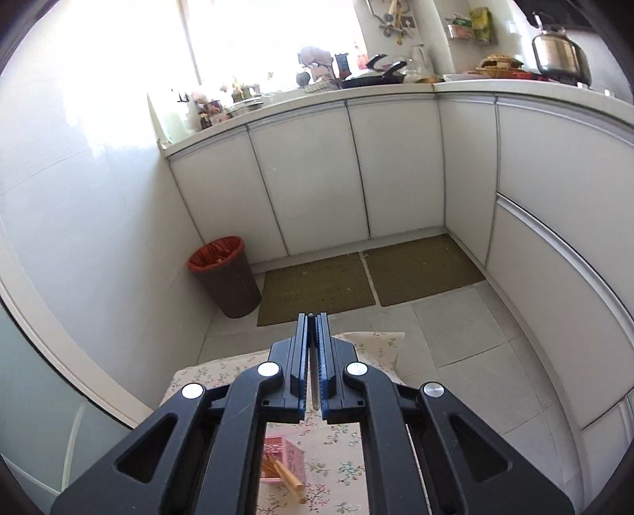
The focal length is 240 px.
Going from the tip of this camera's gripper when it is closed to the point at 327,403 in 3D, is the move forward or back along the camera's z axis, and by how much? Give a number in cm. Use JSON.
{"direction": "back", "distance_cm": 6.2}

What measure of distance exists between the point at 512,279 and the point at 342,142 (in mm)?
824

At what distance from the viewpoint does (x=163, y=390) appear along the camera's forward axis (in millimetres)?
634

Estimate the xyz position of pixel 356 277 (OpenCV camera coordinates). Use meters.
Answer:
(0.195, 0.073, 1.098)

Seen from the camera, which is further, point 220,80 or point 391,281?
point 220,80

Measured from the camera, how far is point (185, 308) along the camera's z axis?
0.902m

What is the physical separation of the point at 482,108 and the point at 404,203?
23.15 inches

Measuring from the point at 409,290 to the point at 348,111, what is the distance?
0.764m

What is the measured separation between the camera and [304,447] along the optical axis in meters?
0.344

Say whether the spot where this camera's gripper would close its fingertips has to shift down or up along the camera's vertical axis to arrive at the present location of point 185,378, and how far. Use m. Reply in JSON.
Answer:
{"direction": "down", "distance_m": 0.263}

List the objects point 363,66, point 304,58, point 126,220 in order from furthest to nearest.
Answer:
point 363,66 → point 304,58 → point 126,220

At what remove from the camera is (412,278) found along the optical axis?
100.2cm

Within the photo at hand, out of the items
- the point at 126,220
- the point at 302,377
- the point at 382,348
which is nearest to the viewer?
the point at 302,377

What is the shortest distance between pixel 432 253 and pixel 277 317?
0.786 m

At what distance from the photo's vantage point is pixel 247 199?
3.377ft

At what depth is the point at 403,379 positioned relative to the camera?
25.73 inches

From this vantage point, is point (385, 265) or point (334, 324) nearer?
point (334, 324)

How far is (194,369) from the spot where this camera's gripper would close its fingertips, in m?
0.558

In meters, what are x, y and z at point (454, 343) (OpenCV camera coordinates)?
(0.478, 0.276, 0.692)

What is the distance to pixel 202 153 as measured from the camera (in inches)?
35.36

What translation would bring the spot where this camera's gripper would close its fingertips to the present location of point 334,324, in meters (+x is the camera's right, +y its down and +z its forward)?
(0.080, 0.202, 0.781)

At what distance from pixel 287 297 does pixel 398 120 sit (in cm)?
91.1

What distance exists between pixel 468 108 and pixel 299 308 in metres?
1.039

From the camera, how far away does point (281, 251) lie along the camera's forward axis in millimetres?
1200

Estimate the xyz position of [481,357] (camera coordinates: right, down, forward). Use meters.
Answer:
(0.549, 0.312, 0.611)

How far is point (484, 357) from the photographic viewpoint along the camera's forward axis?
1.990 ft

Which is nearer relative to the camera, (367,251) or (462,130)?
(462,130)
